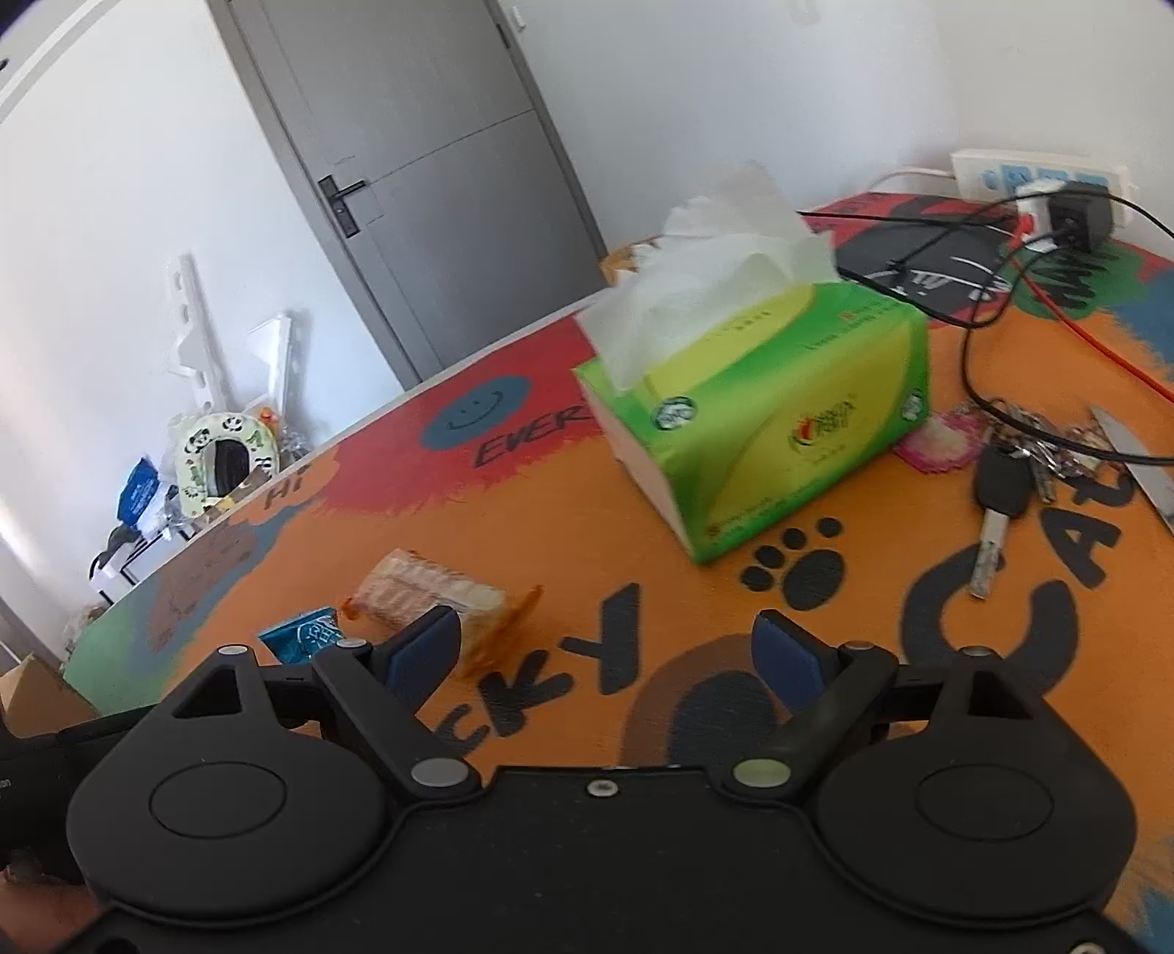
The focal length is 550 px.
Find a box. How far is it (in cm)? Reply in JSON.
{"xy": [808, 382], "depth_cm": 18.2}
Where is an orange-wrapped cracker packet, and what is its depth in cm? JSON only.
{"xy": [405, 584], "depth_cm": 23.1}
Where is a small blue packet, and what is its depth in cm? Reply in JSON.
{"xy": [295, 641], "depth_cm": 21.1}
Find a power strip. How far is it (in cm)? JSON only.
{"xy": [988, 173], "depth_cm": 34.4}
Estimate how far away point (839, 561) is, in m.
0.189
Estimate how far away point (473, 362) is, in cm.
49.7
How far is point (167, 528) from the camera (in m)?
1.393
